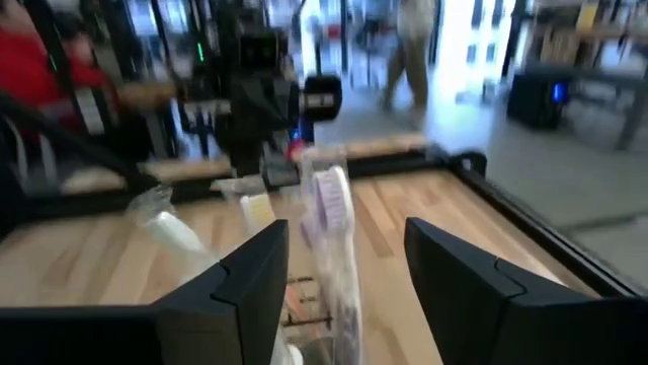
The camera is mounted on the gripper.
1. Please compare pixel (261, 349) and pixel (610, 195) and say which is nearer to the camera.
Pixel (261, 349), it seems.
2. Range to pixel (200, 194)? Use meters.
0.548 metres.
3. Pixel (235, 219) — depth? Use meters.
Somewhere near 0.503 metres.
